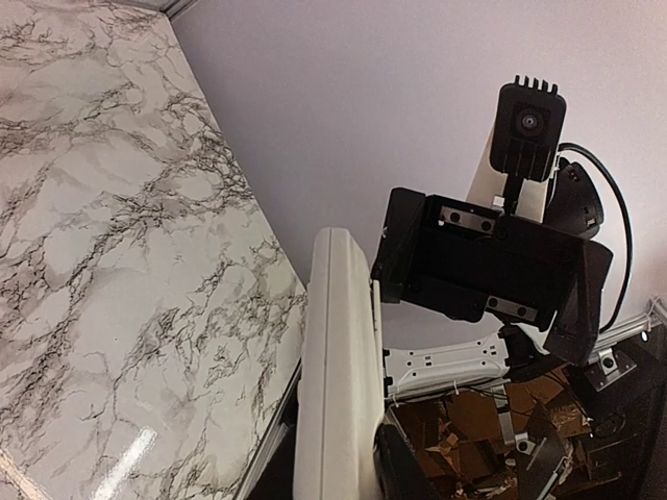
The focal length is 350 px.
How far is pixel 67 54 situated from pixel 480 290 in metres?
0.53

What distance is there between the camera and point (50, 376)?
0.22 m

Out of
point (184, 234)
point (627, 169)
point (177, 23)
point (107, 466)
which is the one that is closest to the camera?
point (107, 466)

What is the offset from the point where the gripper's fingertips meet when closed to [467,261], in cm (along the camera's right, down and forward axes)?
(7.5, -5.0, 10.8)

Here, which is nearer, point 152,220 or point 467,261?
point 467,261

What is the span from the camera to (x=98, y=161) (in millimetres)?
336

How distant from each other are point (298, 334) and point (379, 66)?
50.0 cm

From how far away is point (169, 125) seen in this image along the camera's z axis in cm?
47.1

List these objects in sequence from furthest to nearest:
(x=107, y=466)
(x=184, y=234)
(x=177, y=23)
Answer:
(x=177, y=23) → (x=184, y=234) → (x=107, y=466)

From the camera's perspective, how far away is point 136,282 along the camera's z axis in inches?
13.70

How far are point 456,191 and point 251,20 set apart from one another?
508mm

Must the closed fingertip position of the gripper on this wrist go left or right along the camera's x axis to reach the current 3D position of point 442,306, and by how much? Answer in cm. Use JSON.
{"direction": "right", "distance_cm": 6.1}

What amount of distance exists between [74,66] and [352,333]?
48.8 centimetres

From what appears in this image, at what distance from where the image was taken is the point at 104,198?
335 millimetres

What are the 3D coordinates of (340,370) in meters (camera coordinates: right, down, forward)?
(0.000, 0.027, 0.083)

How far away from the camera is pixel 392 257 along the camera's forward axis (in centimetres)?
14.9

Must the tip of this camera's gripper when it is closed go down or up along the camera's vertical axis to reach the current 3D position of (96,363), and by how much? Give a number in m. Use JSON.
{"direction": "down", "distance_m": 0.048}

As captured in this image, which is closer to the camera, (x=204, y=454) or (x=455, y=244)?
(x=455, y=244)

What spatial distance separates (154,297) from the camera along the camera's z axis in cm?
36.5

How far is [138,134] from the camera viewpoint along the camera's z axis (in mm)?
405

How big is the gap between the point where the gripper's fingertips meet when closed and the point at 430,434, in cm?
207.9

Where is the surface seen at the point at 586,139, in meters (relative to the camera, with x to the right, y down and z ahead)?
(0.457, -0.219, 0.518)

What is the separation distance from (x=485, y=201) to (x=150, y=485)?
387mm

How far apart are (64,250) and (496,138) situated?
373 mm

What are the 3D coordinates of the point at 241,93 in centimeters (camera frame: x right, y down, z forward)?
(-19.1, -31.7, 61.3)

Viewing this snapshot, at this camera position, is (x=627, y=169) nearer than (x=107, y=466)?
No

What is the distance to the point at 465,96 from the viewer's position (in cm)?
54.1
